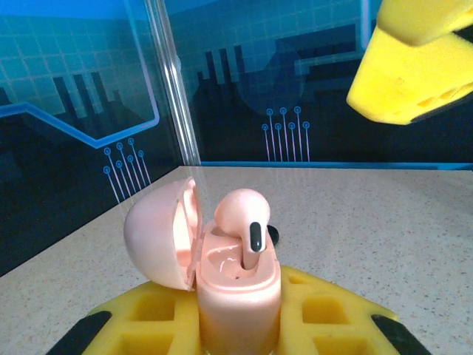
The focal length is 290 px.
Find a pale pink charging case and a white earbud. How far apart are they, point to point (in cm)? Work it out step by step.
Pale pink charging case: at (181, 254), depth: about 6.3 cm
White earbud: at (244, 212), depth: about 7.9 cm
Offset across the image: about 1.6 cm
Depth offset = 7.9 - 6.3 = 1.6 cm
Total distance = sqrt(offset across the image^2 + depth offset^2) = sqrt(1.6^2 + 1.6^2) = 2.3 cm
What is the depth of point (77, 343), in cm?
5.3
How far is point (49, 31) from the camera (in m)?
0.54
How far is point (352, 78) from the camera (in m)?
0.62
